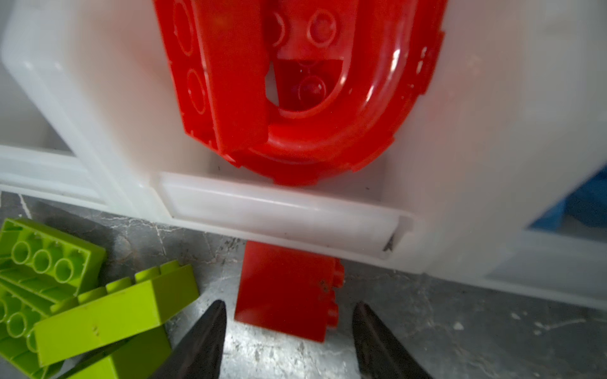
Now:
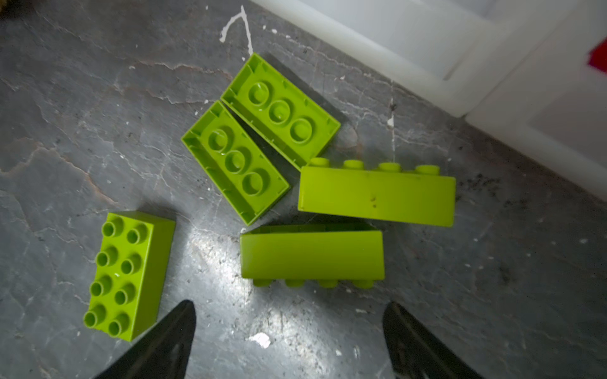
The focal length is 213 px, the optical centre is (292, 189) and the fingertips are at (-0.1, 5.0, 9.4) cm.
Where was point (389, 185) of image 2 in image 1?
[104, 310]
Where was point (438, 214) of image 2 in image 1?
[145, 319]
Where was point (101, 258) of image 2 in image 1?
out of view
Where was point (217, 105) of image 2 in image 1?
out of view
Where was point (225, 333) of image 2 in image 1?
out of view
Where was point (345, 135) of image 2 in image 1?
[120, 247]
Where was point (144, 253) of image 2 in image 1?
out of view
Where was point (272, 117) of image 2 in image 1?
[38, 267]
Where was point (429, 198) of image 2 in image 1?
[135, 308]
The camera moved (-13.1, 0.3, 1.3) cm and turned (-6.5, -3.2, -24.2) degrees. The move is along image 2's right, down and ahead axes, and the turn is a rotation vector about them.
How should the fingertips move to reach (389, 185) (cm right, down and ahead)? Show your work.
Match in image 1: (104, 310)
Lens distortion: small
Without the rotation = (104, 310) rotated by (6.5, 3.2, 24.2) degrees = (105, 199)
Shift in x = 105 − 389 = -284 px
Pixels from centre = 105 − 292 = -187 px
Depth = (focal length × move right − pixels from centre × move ahead) ÷ shift = (213 × (-13.1) − (-187) × 1.3) ÷ (-284) = (-2790.3 − (-243.1)) ÷ (-284) = -2547.2 ÷ (-284) = 9.0 cm
Right of the camera = (x − centre x) × depth ÷ focal length = (389 − 292) × 9.0 ÷ 213 = 4.1 cm
Down from the camera = (y − centre y) × depth ÷ focal length = (185 − 189) × 9.0 ÷ 213 = -0.2 cm
Offset = (right, down, depth) − fingertips = (4.1, -0.2, 9.0) − (-0.1, 5.0, 9.4) = (4.2, -5.2, -0.4) cm
Between the fingers? no
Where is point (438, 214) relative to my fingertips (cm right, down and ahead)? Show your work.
Match in image 1: (145, 319)
Lens distortion: small
Without the rotation = (145, 319) rotated by (6.5, 3.2, 24.2) degrees = (136, 222)
Shift in x = 136 − 438 = -302 px
Pixels from centre = 136 − 292 = -156 px
Depth = (focal length × move right − pixels from centre × move ahead) ÷ shift = (213 × (-13.1) − (-156) × 1.3) ÷ (-302) = (-2790.3 − (-202.8)) ÷ (-302) = -2587.5 ÷ (-302) = 8.6 cm
Right of the camera = (x − centre x) × depth ÷ focal length = (438 − 292) × 8.6 ÷ 213 = 5.9 cm
Down from the camera = (y − centre y) × depth ÷ focal length = (214 − 189) × 8.6 ÷ 213 = 1.0 cm
Offset = (right, down, depth) − fingertips = (5.9, 1.0, 8.6) − (-0.1, 5.0, 9.4) = (6.0, -4.0, -0.8) cm
Between the fingers? no
